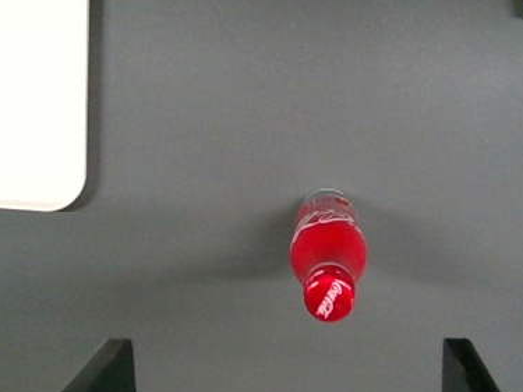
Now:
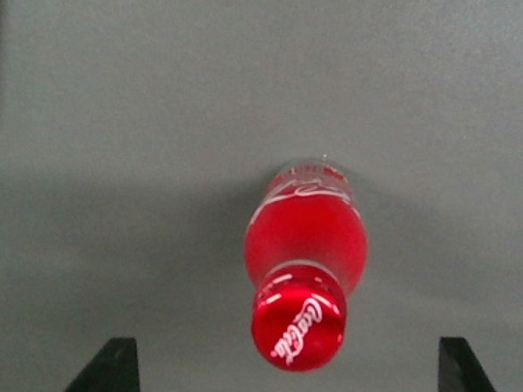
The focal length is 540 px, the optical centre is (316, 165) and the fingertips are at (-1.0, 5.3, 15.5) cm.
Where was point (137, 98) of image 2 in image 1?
[199, 157]
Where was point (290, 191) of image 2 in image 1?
[315, 220]
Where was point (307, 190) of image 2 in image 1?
[326, 218]
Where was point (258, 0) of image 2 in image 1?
[279, 83]
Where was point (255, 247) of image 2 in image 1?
[298, 258]
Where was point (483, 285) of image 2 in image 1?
[455, 270]
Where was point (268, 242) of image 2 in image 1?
[305, 254]
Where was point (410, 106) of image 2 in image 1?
[393, 147]
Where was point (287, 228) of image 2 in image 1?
[316, 245]
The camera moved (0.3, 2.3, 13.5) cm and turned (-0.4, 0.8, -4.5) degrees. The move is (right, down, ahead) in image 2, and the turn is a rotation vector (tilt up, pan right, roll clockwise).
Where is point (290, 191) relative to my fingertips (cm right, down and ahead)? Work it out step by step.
In image 1: (315, 220)
Lens distortion: small
With the camera's turn undone = (315, 220) rotated by (0.4, -0.8, 4.5) degrees = (303, 216)
Parallax in y = 216 - 191 = 25 px
Pixels from centre = 216 - 165 = 51 px
Depth = (focal length * move down - pixels from centre * move ahead) / parallax = (540 * 2.3 - 51 * 13.5) / 25 = (1242 - 688.5) / 25 = 553.5 / 25 = 22.1 cm
Right of the camera = (x - centre x) * depth / focal length = (290 - 316) * 22.1 / 540 = -1.1 cm
Down from the camera = (y - centre y) * depth / focal length = (191 - 165) * 22.1 / 540 = 1.1 cm
Offset = (right, down, depth) - fingertips = (-1.1, 1.1, 22.1) - (-1.0, 5.3, 15.5) = (-0.1, -4.2, 6.6) cm
Between the fingers? no
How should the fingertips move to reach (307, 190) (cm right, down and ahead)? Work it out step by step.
In image 1: (326, 218)
Lens distortion: small
With the camera's turn undone = (326, 218) rotated by (0.4, -0.8, 4.5) degrees = (314, 215)
Parallax in y = 215 - 190 = 25 px
Pixels from centre = 215 - 165 = 50 px
Depth = (focal length * move down - pixels from centre * move ahead) / parallax = (540 * 2.3 - 50 * 13.5) / 25 = (1242 - 675) / 25 = 567 / 25 = 22.7 cm
Right of the camera = (x - centre x) * depth / focal length = (307 - 316) * 22.7 / 540 = -0.4 cm
Down from the camera = (y - centre y) * depth / focal length = (190 - 165) * 22.7 / 540 = 1.1 cm
Offset = (right, down, depth) - fingertips = (-0.4, 1.1, 22.7) - (-1.0, 5.3, 15.5) = (0.6, -4.2, 7.2) cm
Between the fingers? no
